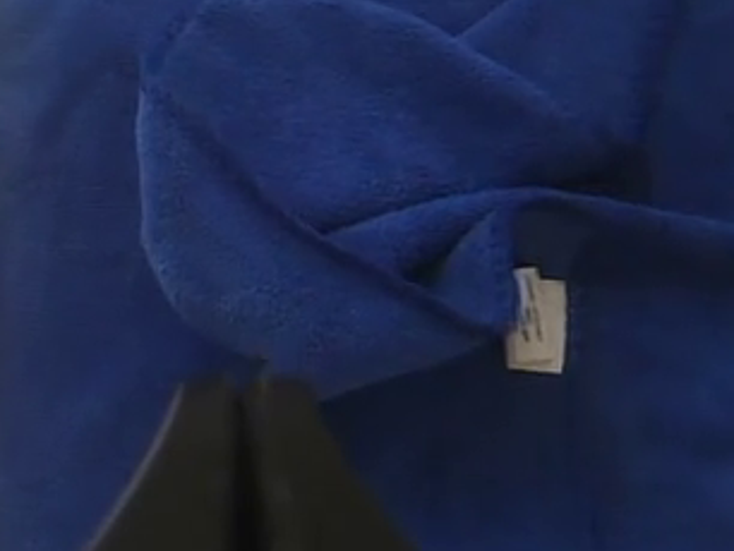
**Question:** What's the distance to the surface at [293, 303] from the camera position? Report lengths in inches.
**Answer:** 10.6 in

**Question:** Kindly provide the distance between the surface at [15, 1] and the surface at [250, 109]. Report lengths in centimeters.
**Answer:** 8.8 cm

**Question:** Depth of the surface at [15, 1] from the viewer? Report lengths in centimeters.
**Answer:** 32.9 cm

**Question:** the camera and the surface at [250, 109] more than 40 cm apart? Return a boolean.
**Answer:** false

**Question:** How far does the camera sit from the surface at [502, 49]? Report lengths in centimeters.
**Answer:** 32.0 cm

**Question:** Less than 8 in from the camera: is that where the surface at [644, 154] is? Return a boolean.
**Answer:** false

